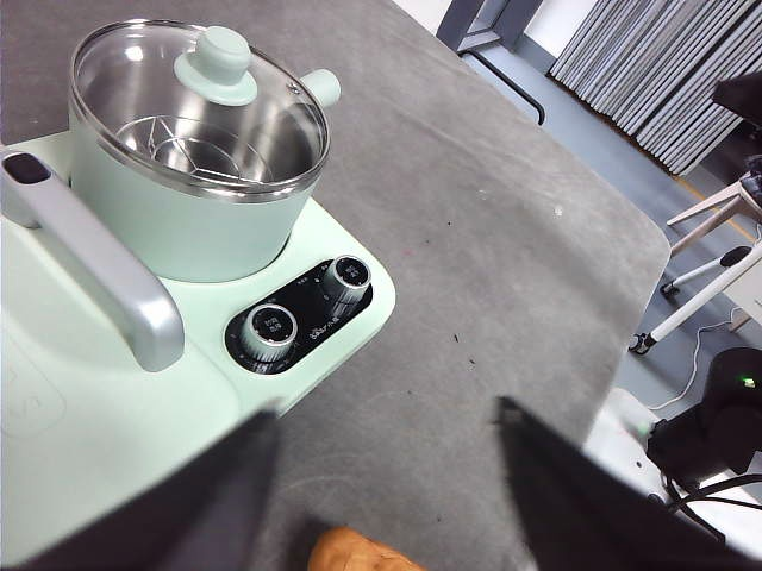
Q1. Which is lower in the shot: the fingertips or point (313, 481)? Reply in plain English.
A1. In the shot, point (313, 481) appears lower than the fingertips.

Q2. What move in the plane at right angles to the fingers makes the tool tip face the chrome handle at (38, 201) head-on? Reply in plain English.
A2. Translate 0.178 metres to the left and 0.015 metres up.

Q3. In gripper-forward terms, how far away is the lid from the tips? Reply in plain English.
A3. 0.270 metres from the fingertips.

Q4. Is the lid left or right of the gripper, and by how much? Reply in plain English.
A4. Best guess: 0.133 metres to the left.

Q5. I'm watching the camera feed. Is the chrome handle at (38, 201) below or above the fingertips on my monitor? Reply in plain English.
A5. The chrome handle at (38, 201) appears above the fingertips in the picture.

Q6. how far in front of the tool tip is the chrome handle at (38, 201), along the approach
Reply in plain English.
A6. Roughly 0.167 metres ahead of the tips.

